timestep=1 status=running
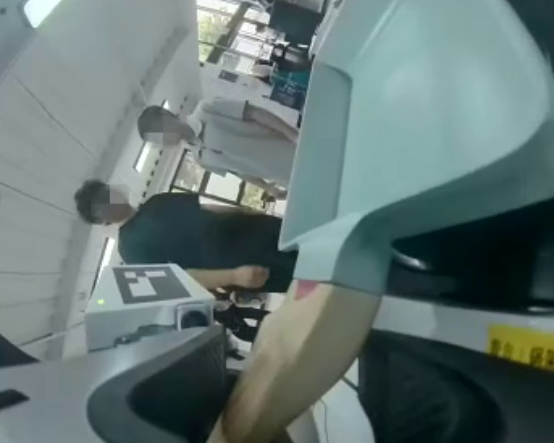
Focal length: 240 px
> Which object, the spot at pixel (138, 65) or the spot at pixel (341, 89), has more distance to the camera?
The spot at pixel (138, 65) is the farther one.
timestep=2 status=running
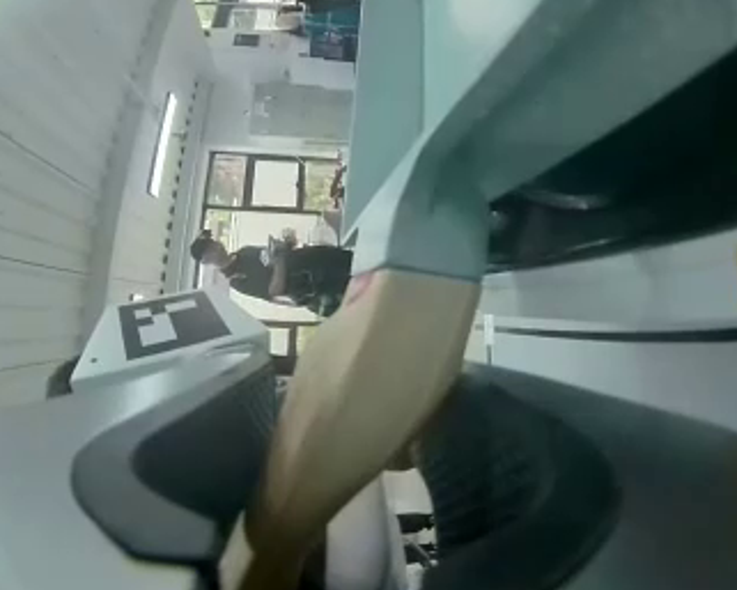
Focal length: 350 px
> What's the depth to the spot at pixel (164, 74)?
I'd estimate 2.91 meters.
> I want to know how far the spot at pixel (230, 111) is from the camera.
The depth is 4.22 meters.
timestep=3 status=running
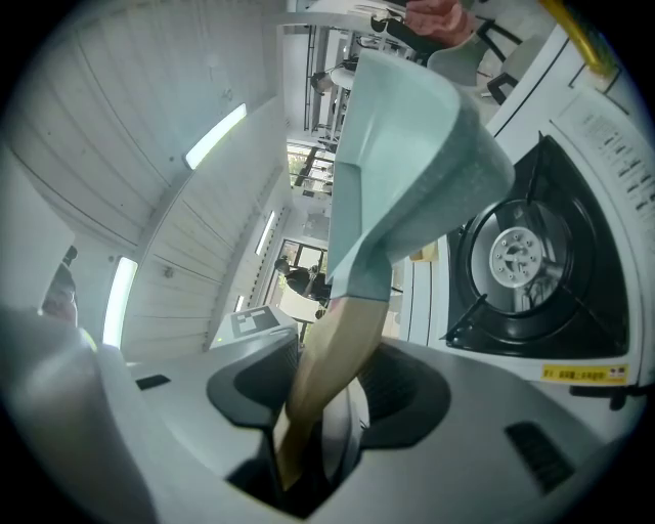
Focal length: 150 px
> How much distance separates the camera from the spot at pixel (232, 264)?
Roughly 2.85 meters from the viewpoint.
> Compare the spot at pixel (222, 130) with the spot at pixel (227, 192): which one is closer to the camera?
Should be the spot at pixel (222, 130).
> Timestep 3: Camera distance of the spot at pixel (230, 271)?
Somewhere near 2.79 meters.
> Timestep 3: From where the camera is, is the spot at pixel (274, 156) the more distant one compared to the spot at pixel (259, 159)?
Yes
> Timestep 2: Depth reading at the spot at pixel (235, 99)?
About 4.21 meters.
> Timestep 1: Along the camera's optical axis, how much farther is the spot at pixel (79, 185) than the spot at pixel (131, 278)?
Depth difference is 2.21 meters.
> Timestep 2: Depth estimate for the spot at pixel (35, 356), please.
The camera is 1.97 meters from the spot at pixel (35, 356).
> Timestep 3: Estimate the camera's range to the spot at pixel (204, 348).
About 2.29 meters.
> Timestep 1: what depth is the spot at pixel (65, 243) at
It's 2.36 meters away.
